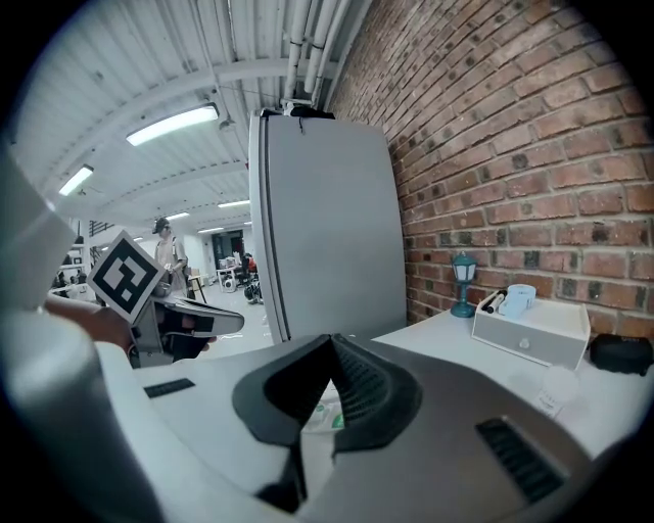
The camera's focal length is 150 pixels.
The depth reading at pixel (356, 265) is 53.6cm.
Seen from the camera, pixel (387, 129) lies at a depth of 60.3cm.
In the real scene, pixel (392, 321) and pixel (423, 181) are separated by 57.2cm, point to point.
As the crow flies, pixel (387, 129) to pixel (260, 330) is 262.3cm.
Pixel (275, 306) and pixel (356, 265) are 30.4cm apart.
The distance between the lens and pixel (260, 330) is 208.0cm.
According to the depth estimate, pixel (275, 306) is 46.4cm from the camera.
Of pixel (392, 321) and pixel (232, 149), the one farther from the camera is pixel (232, 149).
